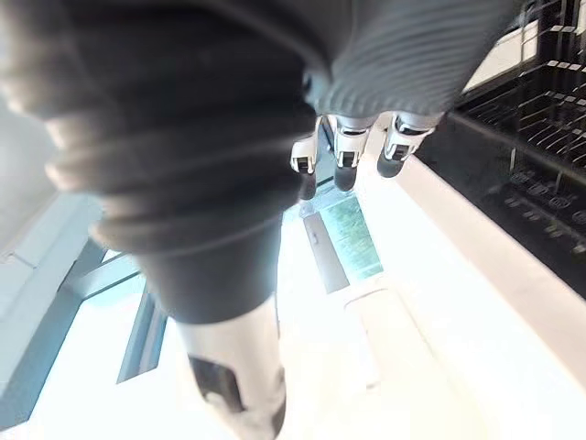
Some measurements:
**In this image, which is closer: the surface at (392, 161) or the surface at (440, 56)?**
the surface at (440, 56)

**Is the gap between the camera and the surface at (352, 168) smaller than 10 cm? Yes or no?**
no

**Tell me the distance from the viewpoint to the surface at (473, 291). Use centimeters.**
22.4 cm

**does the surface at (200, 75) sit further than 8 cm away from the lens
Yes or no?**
no

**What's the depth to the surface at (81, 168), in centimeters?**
5.0 cm

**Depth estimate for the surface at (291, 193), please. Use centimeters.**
6.1 cm

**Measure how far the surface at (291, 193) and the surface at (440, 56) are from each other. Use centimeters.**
4.5 cm

